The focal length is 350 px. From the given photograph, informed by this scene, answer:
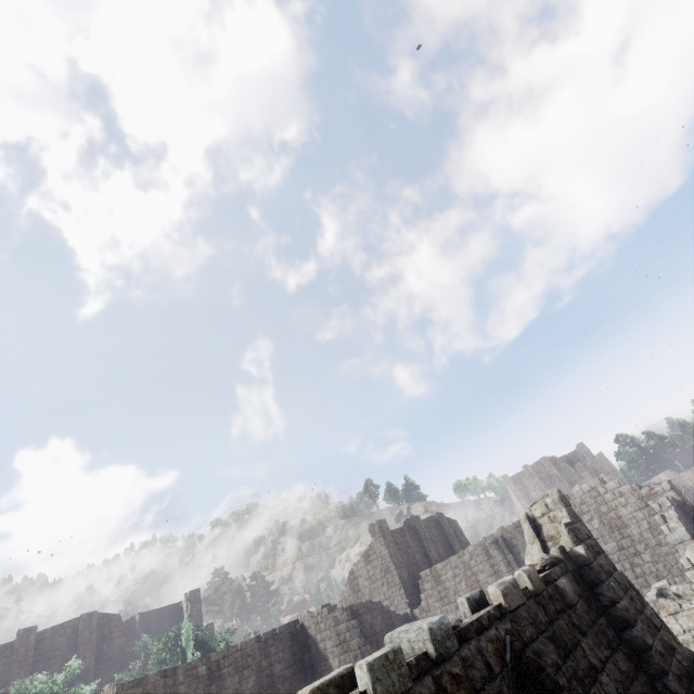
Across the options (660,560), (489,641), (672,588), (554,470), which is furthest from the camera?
(554,470)

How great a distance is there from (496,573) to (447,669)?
925 inches

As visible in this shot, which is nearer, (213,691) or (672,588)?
(672,588)

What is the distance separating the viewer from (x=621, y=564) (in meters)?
18.3

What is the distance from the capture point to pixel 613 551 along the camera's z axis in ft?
61.1

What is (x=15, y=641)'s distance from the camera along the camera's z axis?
28.8 m

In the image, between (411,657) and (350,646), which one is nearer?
(411,657)

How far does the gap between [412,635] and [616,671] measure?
15.2ft

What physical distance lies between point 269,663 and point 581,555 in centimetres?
2029

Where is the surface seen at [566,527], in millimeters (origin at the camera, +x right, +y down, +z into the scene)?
(4885, 4016, 7719)

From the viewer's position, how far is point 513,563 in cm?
2181

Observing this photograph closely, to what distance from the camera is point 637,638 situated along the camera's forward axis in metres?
6.48

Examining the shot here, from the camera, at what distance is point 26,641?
2908cm

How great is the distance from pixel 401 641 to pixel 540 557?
4.47 m

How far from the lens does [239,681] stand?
59.7ft

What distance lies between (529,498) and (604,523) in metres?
64.5

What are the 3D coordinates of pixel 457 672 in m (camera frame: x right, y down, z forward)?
(1.27, 3.77, 4.02)

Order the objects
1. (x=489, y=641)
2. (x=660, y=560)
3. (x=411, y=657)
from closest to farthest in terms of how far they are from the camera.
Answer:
(x=411, y=657) → (x=489, y=641) → (x=660, y=560)

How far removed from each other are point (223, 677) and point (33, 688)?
53.1 feet

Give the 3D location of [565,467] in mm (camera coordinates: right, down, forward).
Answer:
(47187, 26111, 74938)

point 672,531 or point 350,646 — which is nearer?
point 672,531

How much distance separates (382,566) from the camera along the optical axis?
2944 cm

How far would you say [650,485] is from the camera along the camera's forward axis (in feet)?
61.4
